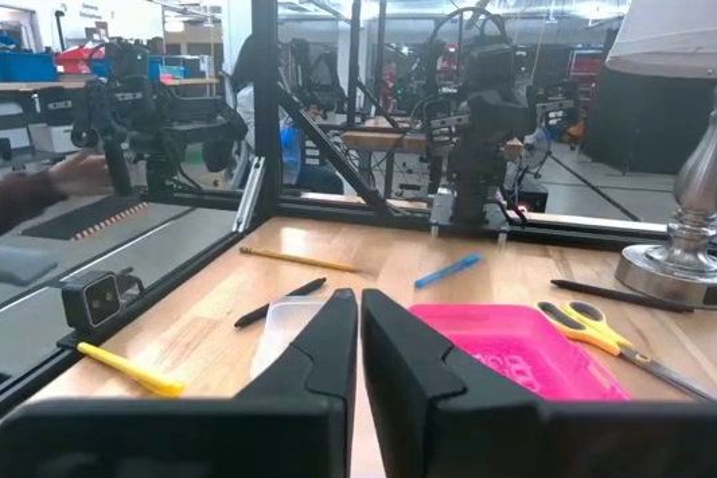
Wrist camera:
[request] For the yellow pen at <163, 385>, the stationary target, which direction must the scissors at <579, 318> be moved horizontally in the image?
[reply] Left.
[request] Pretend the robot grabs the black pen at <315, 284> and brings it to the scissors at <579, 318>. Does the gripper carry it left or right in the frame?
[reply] Right.
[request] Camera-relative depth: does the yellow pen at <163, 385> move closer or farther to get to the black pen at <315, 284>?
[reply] Farther.
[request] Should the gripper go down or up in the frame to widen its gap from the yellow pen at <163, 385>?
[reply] Up.
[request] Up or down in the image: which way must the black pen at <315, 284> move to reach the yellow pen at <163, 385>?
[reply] Down.
